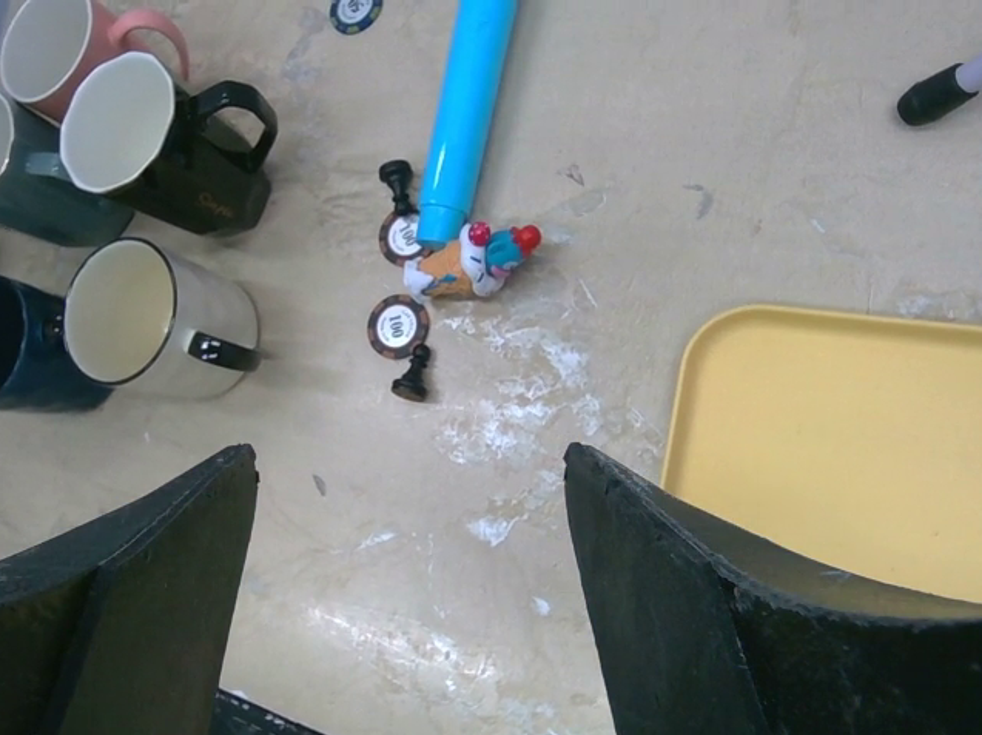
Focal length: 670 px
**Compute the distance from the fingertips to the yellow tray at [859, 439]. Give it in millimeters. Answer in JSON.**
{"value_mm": 260}

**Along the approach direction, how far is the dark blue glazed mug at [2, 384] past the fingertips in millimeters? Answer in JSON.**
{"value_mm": 203}

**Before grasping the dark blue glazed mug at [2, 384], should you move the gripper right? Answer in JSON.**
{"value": false}

